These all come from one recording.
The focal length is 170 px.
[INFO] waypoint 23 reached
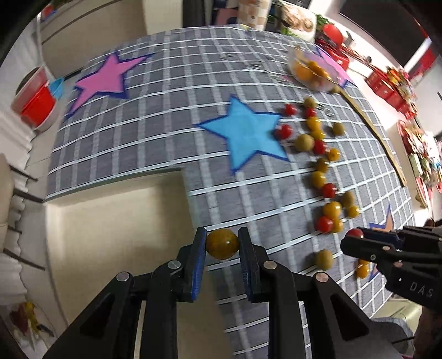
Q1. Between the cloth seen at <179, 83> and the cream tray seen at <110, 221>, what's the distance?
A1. Roughly 9.2 inches in a straight line.

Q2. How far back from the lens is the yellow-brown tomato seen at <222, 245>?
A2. It's about 4.3 inches away.

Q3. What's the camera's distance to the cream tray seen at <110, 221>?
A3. Roughly 6.6 inches.

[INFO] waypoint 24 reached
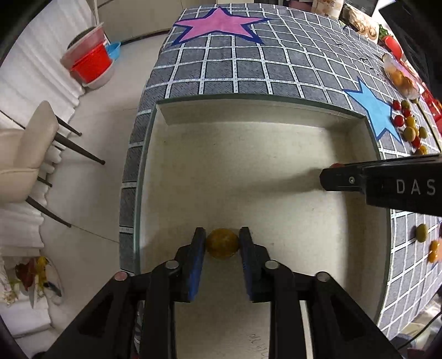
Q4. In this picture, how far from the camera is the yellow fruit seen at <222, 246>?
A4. About 4.3 inches from the camera.

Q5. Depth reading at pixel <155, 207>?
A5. Roughly 5.3 inches from the viewpoint.

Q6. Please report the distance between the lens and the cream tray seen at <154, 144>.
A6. I'd estimate 5.0 inches.

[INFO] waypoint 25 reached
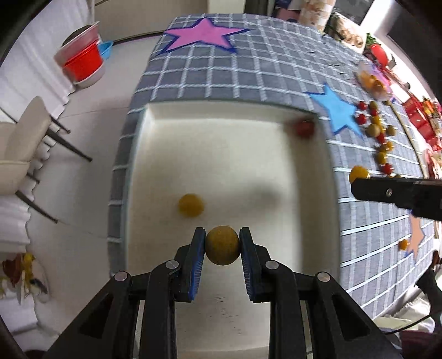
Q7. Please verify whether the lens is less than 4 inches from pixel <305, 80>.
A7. no

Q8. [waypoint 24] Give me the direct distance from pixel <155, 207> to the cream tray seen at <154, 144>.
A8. I get 2.1 inches.

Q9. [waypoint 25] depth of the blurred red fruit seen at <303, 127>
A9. 7.4 inches, roughly.

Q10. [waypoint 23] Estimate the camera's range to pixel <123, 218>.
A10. It's about 6.7 inches away.

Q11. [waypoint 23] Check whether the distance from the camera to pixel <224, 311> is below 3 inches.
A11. no

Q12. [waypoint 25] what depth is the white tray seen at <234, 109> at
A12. About 7.2 inches from the camera.

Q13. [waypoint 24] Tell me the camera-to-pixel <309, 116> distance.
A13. Approximately 5.4 inches.

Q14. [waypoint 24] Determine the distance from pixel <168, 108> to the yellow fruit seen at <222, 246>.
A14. It's about 4.7 inches.

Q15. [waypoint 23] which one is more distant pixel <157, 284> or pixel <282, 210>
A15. My answer is pixel <282, 210>.

